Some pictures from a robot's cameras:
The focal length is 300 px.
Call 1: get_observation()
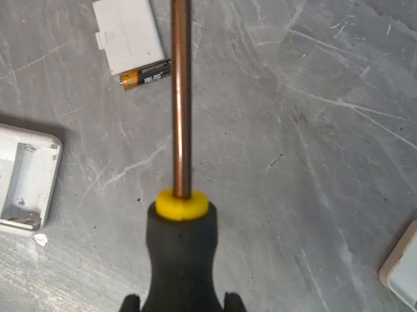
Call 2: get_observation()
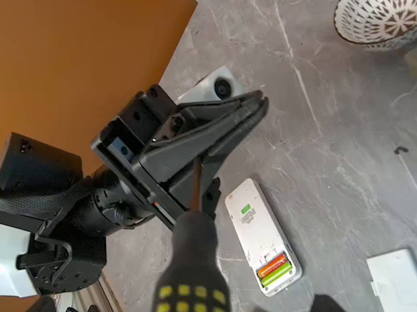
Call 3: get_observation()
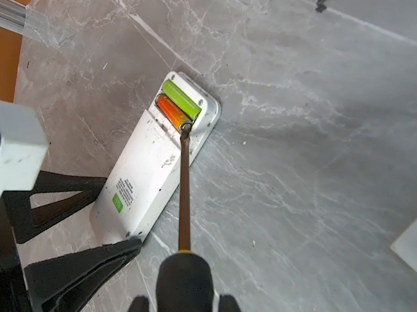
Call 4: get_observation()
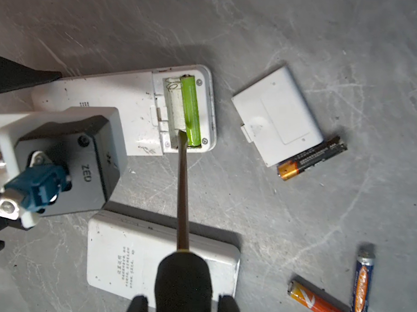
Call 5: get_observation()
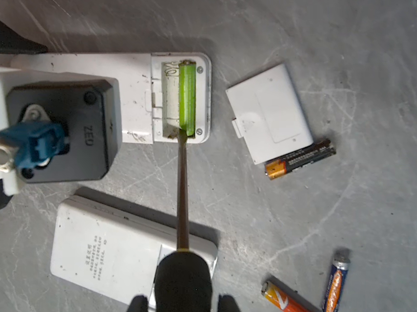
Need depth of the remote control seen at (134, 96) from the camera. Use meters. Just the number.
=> 0.190
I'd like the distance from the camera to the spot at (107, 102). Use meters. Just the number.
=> 0.101
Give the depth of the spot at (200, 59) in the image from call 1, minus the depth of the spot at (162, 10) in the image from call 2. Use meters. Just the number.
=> -0.553
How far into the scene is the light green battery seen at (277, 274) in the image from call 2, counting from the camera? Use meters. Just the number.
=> 0.373
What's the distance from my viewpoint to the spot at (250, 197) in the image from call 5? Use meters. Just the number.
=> 0.214
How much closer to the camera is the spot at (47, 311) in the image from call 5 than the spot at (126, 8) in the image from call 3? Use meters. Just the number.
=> 0.040
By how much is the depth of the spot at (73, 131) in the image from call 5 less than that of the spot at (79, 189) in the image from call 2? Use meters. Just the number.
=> 0.139
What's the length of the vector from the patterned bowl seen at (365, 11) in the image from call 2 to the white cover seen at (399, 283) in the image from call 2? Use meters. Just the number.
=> 0.298
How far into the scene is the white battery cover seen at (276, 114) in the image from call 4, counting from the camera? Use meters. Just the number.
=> 0.198
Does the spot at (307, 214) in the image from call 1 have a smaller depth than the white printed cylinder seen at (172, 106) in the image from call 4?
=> No.
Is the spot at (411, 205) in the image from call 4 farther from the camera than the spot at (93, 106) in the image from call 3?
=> No.
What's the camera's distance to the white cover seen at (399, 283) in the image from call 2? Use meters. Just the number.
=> 0.300
